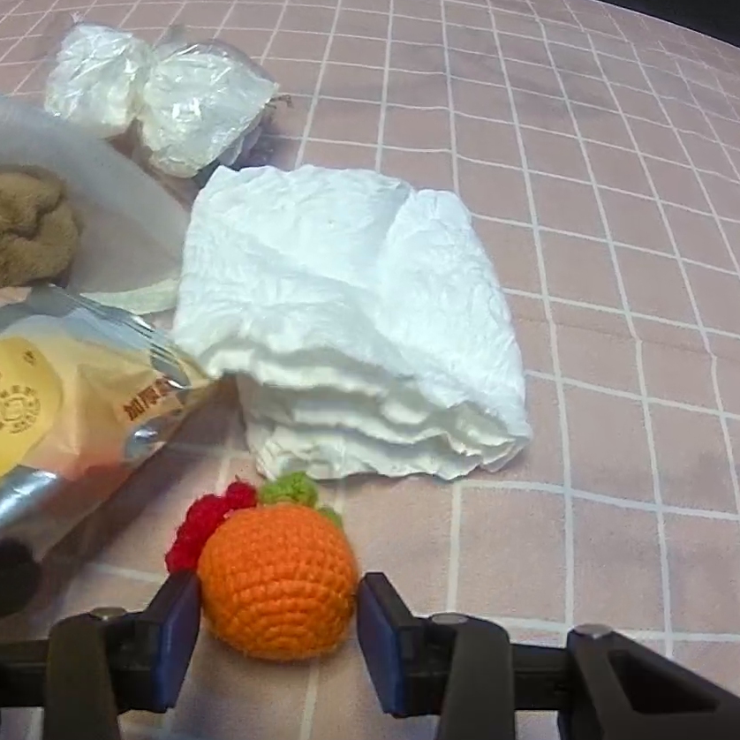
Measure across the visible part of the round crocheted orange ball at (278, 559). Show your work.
Real span ≈ 3.6 cm
Endpoints: (278, 503), (278, 662)
Span in the image = 662 − 503 = 159 px
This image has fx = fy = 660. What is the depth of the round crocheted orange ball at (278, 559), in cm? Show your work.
Distance = focal length × real span / span in the image = 660 × 3.6 / 159 = 14.9 cm
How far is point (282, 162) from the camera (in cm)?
30.6
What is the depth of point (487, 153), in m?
0.32
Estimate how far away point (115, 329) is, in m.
0.19
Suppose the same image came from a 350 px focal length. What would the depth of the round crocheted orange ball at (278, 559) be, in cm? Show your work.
Distance = focal length × real span / span in the image = 350 × 3.6 / 159 = 7.9 cm
